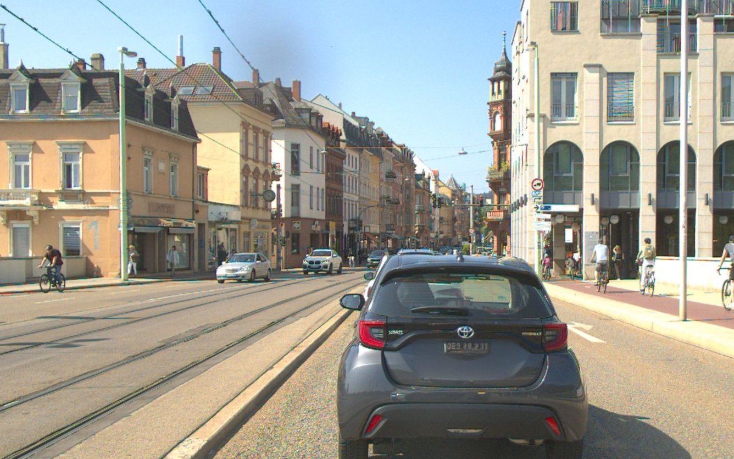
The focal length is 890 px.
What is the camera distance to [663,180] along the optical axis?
4436cm

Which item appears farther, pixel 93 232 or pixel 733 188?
pixel 93 232

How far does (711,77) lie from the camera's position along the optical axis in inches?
1723

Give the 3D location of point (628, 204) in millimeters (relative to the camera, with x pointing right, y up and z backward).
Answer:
(13317, 1234, -44329)

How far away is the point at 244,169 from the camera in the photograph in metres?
68.1

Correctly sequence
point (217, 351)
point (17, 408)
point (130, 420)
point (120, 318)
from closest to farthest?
point (130, 420) → point (17, 408) → point (217, 351) → point (120, 318)

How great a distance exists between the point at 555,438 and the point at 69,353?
29.6ft

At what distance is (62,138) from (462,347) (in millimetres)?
46268

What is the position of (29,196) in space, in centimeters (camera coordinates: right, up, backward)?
(-1763, 162, -4807)

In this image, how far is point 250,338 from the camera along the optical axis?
50.0 ft

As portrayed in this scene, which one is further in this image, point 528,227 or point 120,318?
point 528,227

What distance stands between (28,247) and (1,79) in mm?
8784

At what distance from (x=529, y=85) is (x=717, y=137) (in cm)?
978

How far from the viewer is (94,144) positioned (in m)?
48.4

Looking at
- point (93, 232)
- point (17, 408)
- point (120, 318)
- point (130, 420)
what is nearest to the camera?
point (130, 420)

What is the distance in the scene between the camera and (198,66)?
235 feet

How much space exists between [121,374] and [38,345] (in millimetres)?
4312

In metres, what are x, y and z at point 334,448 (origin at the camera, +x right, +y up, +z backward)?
(-0.21, -1.38, -5.85)

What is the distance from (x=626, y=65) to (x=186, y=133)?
2784 cm

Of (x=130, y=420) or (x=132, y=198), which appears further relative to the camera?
(x=132, y=198)

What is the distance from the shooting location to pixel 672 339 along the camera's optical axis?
627 inches

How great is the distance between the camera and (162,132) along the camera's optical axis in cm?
5315

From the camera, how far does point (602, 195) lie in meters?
44.5
